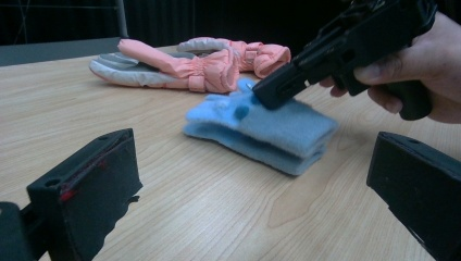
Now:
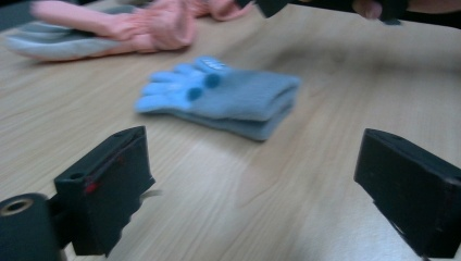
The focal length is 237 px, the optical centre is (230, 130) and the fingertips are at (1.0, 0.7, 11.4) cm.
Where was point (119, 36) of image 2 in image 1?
[178, 74]
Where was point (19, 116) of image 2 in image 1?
[84, 121]
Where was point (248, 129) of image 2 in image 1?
[283, 163]
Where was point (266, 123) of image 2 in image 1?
[301, 161]
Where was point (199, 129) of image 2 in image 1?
[237, 159]
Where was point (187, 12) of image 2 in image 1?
[235, 66]
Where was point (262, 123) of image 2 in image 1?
[298, 159]
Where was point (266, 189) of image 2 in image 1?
[296, 218]
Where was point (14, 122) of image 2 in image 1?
[80, 124]
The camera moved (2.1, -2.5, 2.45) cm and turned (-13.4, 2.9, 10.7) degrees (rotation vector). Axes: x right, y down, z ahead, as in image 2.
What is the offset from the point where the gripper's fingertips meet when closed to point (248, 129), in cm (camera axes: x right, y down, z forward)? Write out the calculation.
Same point in image 1: (283, 163)
Lens distortion: small
Without the rotation = (283, 163) rotated by (13.4, -2.9, -10.7) degrees = (271, 98)
Shift in y = 98 - 129 = -31 px
Pixels from centre = 98 - 130 = -32 px
Depth = (focal length * move down - pixels from centre * move ahead) / shift = (237 * (-2.5) - (-32) * 2.45) / (-31) = (-592.5 - (-78.4)) / (-31) = -514.1 / (-31) = 16.6 cm
Right of the camera = (x - centre x) * depth / focal length = (248 - 230) * 16.6 / 237 = 1.3 cm
Down from the camera = (y - centre y) * depth / focal length = (129 - 130) * 16.6 / 237 = -0.1 cm
Offset = (right, down, depth) - fingertips = (1.3, -0.1, 16.6) - (1.0, 0.7, 11.4) = (0.3, -0.8, 5.2) cm
Between the fingers? no
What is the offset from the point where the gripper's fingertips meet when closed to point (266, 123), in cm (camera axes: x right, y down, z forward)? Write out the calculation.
Same point in image 1: (301, 161)
Lens distortion: small
Without the rotation = (301, 161) rotated by (13.4, -2.9, -10.7) degrees = (288, 93)
Shift in y = 93 - 123 = -30 px
Pixels from centre = 93 - 130 = -37 px
Depth = (focal length * move down - pixels from centre * move ahead) / shift = (237 * (-2.5) - (-37) * 2.45) / (-30) = (-592.5 - (-90.65)) / (-30) = -501.85 / (-30) = 16.7 cm
Right of the camera = (x - centre x) * depth / focal length = (266 - 230) * 16.7 / 237 = 2.5 cm
Down from the camera = (y - centre y) * depth / focal length = (123 - 130) * 16.7 / 237 = -0.5 cm
Offset = (right, down, depth) - fingertips = (2.5, -0.5, 16.7) - (1.0, 0.7, 11.4) = (1.5, -1.2, 5.3) cm
Between the fingers? no
